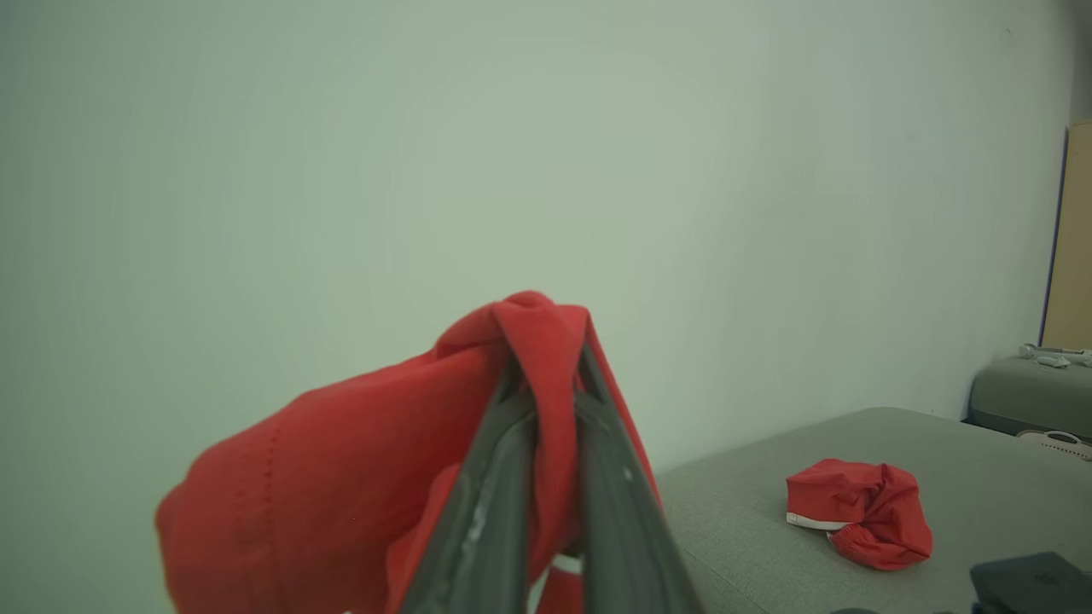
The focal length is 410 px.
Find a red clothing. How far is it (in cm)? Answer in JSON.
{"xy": [850, 497], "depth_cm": 53.8}
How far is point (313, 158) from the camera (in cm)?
46.8
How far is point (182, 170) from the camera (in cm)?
41.0
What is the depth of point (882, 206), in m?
1.11
